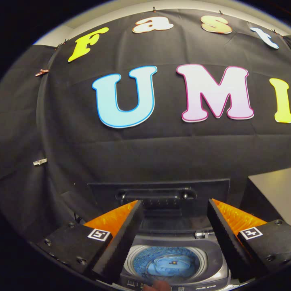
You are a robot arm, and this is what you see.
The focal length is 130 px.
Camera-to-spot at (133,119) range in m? around 0.580 m
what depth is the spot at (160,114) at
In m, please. around 0.552 m
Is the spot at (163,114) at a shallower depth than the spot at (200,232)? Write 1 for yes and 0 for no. 0
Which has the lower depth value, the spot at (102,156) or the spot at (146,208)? the spot at (146,208)
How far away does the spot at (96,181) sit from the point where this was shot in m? around 0.714 m
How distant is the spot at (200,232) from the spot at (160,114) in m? around 0.527 m
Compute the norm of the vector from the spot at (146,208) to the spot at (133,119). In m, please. around 0.428 m
